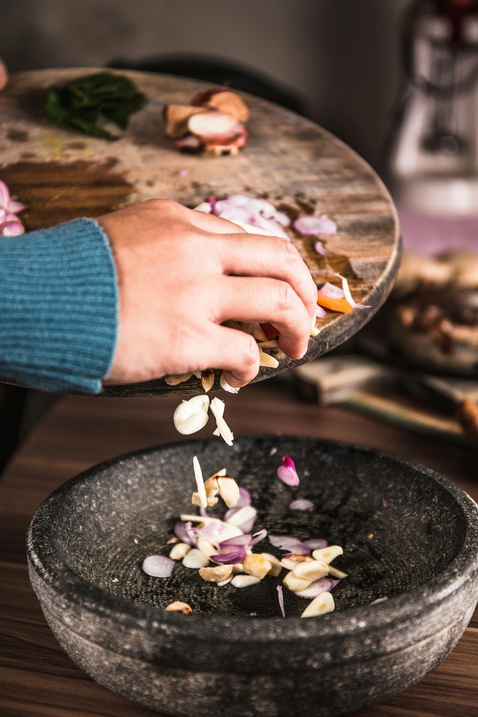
(1) Give me the depth of point [170, 156]. No need to be exact.
Solution: roughly 649 millimeters
(2) What is the distance between the camera and the sliced garlic clove at [200, 482]? No need to be exact.
Solution: roughly 564 millimeters
(3) How much distance separates the camera from point [302, 197]? No need to be exact.
Solution: roughly 619 millimeters
(4) How far away from the viewer does point [299, 278] sit? No need to be exact.
Solution: roughly 505 millimeters
